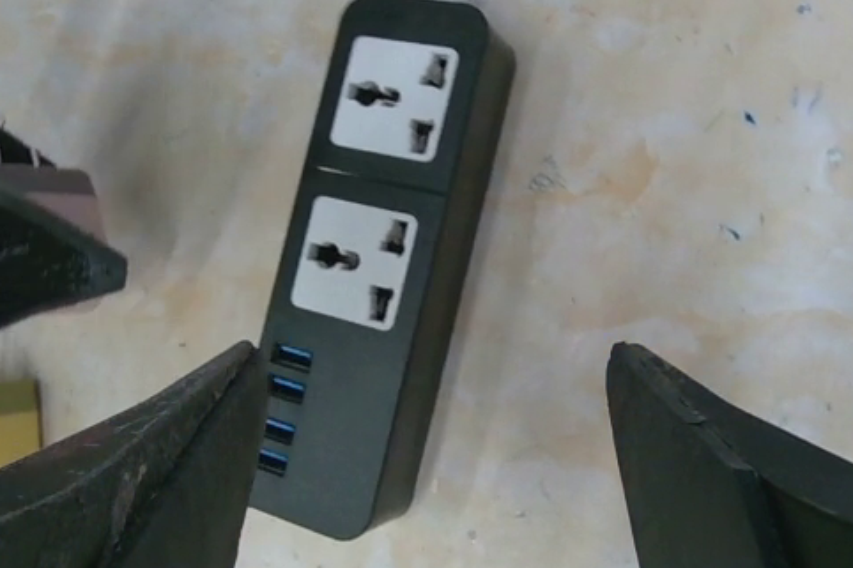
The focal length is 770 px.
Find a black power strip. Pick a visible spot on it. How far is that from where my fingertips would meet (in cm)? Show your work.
Where the fingertips would meet: at (442, 358), depth: about 14.9 cm
Black power strip: at (402, 149), depth: about 22.1 cm
Forward = object depth - fingertip depth = 22.1 - 14.9 = 7.2 cm
Right of the fingertips: about -1.3 cm
Down from the fingertips: about -5.0 cm
Total distance = sqrt(forward^2 + right^2 + down^2) = sqrt(7.2^2 + (-1.3)^2 + (-5.0)^2) = 8.9 cm
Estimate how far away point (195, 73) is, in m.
0.284
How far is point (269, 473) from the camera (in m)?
0.223
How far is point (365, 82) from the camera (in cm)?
22.9
